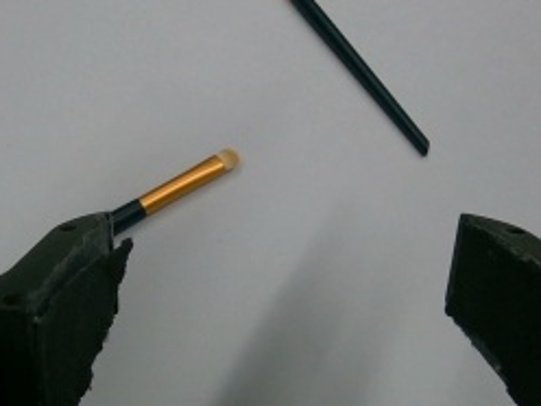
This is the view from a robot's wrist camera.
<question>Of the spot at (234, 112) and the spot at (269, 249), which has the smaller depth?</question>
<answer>The spot at (269, 249), I think.</answer>
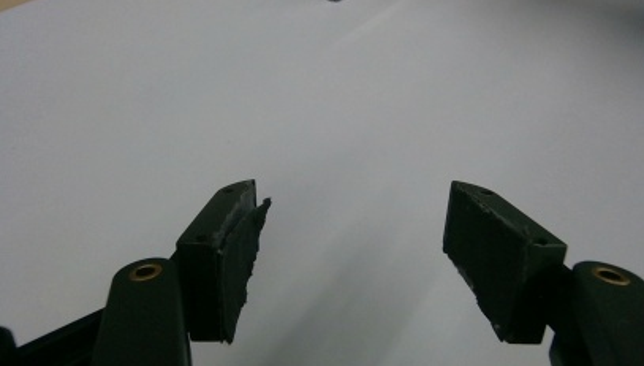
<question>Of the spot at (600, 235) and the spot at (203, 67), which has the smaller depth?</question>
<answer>The spot at (600, 235), I think.</answer>
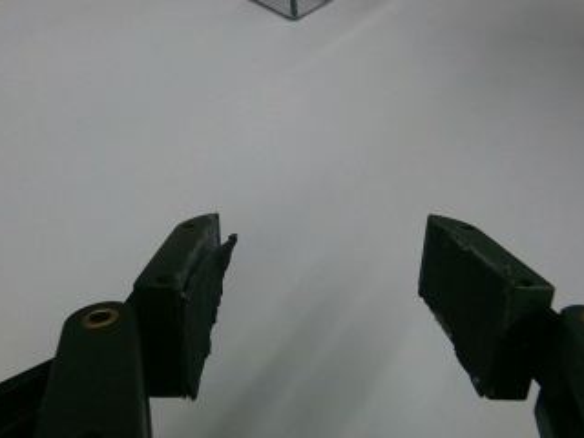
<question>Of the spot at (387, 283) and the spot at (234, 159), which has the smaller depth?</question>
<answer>The spot at (387, 283), I think.</answer>
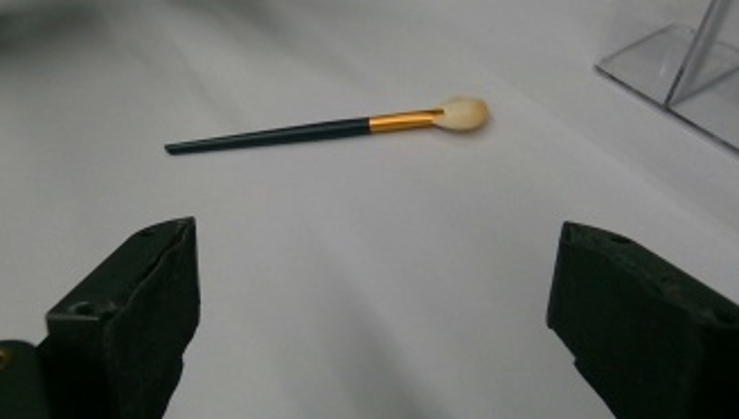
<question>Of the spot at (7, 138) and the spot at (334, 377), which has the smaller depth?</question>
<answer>The spot at (334, 377), I think.</answer>
